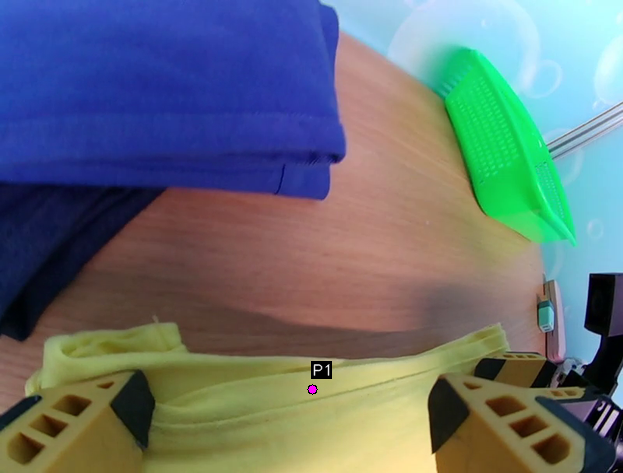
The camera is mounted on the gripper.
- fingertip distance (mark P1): 53 mm
